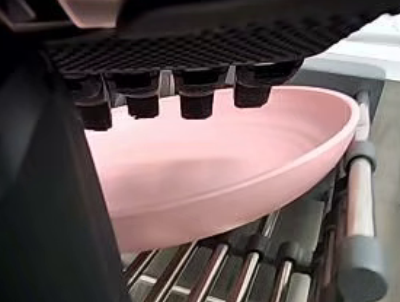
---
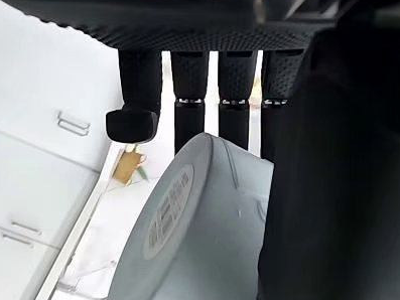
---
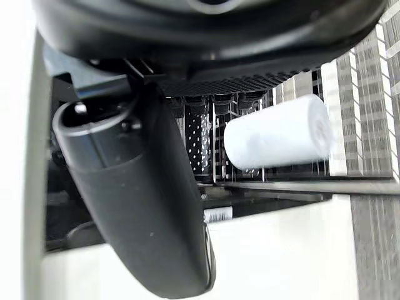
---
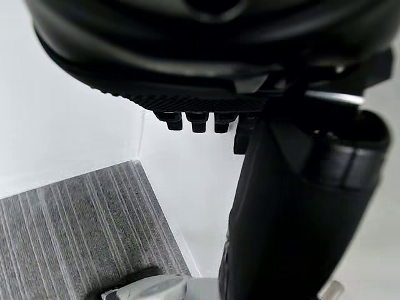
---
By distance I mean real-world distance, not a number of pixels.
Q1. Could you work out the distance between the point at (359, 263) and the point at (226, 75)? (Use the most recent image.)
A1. 17.2 cm

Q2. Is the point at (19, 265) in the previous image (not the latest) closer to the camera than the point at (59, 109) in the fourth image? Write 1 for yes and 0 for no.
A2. 1

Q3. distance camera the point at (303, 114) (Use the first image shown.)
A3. 25.4 cm

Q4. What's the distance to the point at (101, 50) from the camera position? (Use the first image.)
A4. 7.1 cm

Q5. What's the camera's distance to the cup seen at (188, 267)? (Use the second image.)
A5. 6.6 cm

